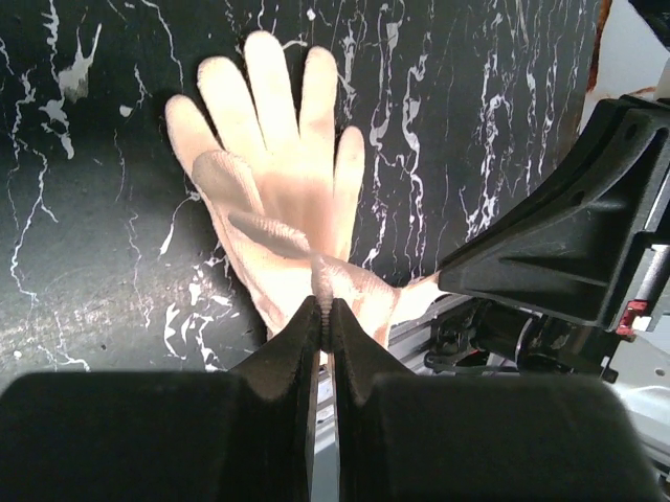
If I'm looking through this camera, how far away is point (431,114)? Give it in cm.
36.8 centimeters.
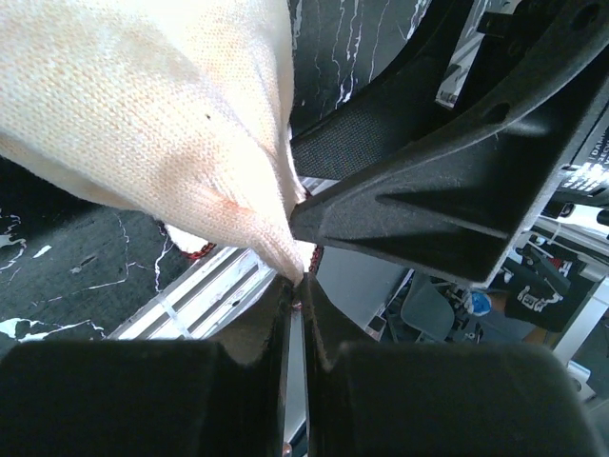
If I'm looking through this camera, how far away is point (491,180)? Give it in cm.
13.6 centimeters.
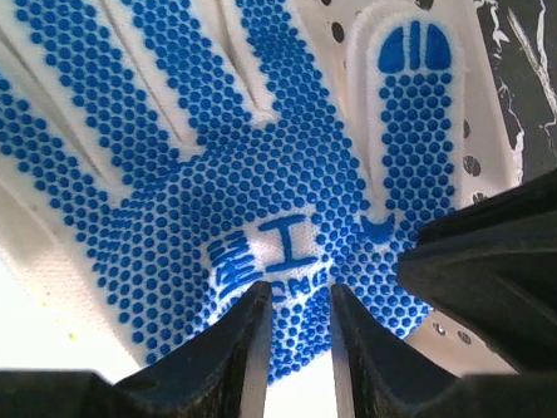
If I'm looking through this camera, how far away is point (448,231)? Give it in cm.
13.9 centimeters.
